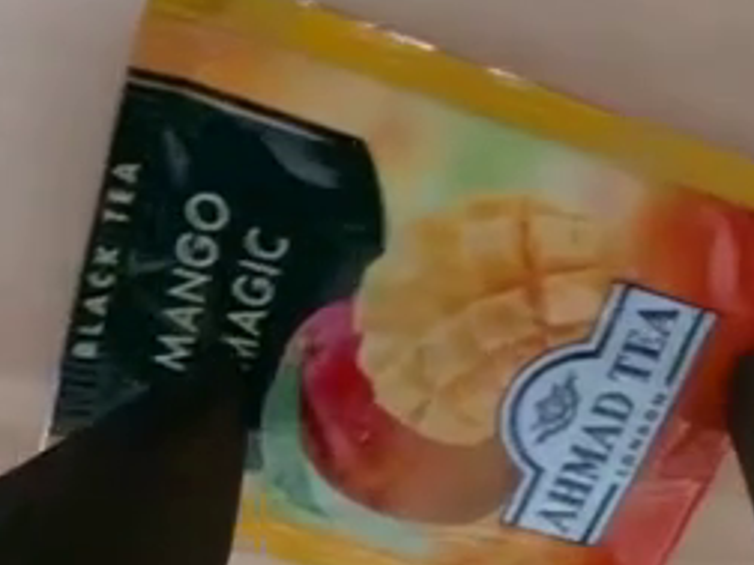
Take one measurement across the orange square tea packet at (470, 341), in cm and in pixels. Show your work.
Real size: about 7.1 cm
Endpoints: (101, 210), (726, 433)
Size in the image = sqrt((726 - 101)^2 + (433 - 210)^2) = 664 px
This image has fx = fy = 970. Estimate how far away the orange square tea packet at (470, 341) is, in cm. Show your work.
Distance = focal length * real size / size in the image = 970 * 7.1 / 664 = 10.4 cm
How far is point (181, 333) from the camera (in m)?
0.103
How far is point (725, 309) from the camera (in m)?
0.100
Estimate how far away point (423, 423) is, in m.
0.107
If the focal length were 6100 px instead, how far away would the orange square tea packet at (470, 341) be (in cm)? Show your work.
Distance = focal length * real size / size in the image = 6100 * 7.1 / 664 = 65.2 cm
